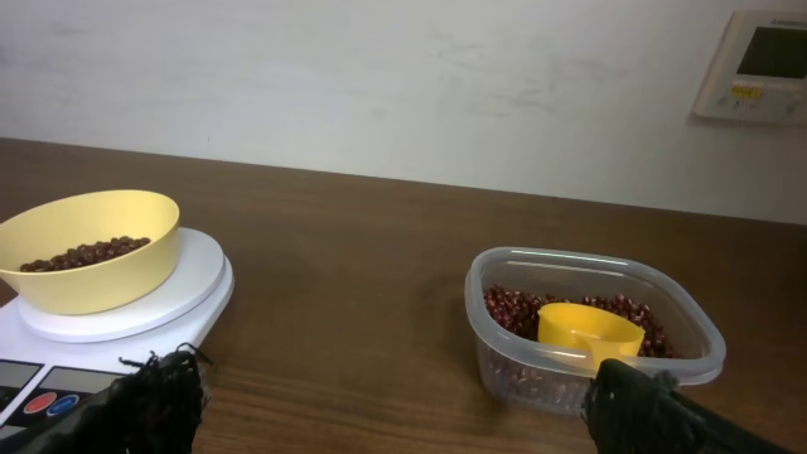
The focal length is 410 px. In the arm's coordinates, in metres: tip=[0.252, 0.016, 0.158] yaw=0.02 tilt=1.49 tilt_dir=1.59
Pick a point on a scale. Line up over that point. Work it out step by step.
Scale: at (63, 351)
Going straight down, the gripper lands: below the image
Gap right in the image ~ -0.218 m
Gap up in the image ~ 0.129 m
Image right, in the arm's axes = (cos(yaw), sin(yaw)) = (cos(0.02), sin(0.02)) = (1.000, 0.020)
Image up, in the arm's axes = (-sin(yaw), cos(yaw)) = (-0.020, 1.000)
Move = gap right * image right + gap up * image up = -0.218 * (1.000, 0.020) + 0.129 * (-0.020, 1.000) = (-0.221, 0.125) m
New position = tip + move = (0.252, 0.016) + (-0.221, 0.125) = (0.031, 0.141) m
Length of the move = sqrt((-0.221)**2 + 0.125**2) = 0.254 m
Already lined up (within 0.02 m)? 0.254 >= 0.02, so no
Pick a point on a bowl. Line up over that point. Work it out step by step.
Bowl: at (98, 216)
Going straight down, the gripper lands: below the image
Gap right in the image ~ -0.251 m
Gap up in the image ~ 0.235 m
Image right, in the arm's axes = (cos(yaw), sin(yaw)) = (cos(0.02), sin(0.02)) = (1.000, 0.020)
Image up, in the arm's axes = (-sin(yaw), cos(yaw)) = (-0.020, 1.000)
Move = gap right * image right + gap up * image up = -0.251 * (1.000, 0.020) + 0.235 * (-0.020, 1.000) = (-0.256, 0.230) m
New position = tip + move = (0.252, 0.016) + (-0.256, 0.230) = (-0.004, 0.246) m
Length of the move = sqrt((-0.256)**2 + 0.230**2) = 0.344 m
Already lined up (within 0.02 m)? 0.344 >= 0.02, so no
